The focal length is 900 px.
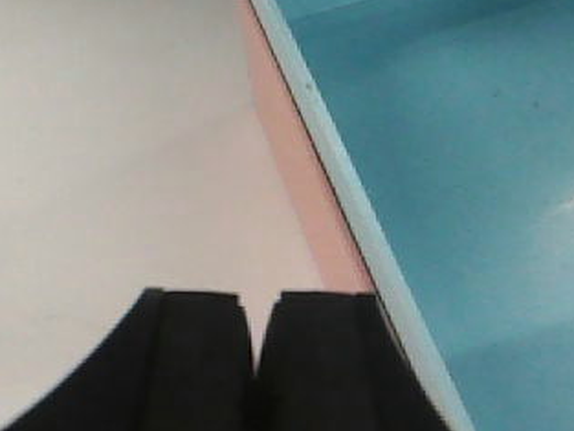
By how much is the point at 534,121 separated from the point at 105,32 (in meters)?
0.241

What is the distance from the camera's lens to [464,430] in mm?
206

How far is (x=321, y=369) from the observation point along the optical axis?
3.78 inches

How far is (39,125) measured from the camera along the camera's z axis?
47.3cm

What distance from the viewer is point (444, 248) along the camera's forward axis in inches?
15.42

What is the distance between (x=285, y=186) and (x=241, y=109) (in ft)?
0.222

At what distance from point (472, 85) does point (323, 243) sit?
158 millimetres

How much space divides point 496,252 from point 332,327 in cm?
29.7

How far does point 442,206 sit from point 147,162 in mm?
148

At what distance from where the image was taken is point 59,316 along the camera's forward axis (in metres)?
0.396

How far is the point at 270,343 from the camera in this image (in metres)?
0.101

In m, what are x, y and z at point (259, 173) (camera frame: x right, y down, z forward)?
(-0.013, -0.021, 0.438)

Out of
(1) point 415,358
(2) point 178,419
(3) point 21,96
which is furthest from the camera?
(3) point 21,96

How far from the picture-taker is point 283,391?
9.2cm

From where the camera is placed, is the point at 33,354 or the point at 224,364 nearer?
the point at 224,364

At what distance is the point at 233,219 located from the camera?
418 mm

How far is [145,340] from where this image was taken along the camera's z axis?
0.325ft

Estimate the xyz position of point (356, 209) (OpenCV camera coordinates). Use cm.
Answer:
(1.9, -0.2, 24.7)

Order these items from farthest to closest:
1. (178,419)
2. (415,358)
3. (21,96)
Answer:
1. (21,96)
2. (415,358)
3. (178,419)

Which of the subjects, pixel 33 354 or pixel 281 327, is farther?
pixel 33 354

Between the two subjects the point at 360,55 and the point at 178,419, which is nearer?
the point at 178,419

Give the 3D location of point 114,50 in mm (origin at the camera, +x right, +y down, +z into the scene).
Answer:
(-97, -93, 499)

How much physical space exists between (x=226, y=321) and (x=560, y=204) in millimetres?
322
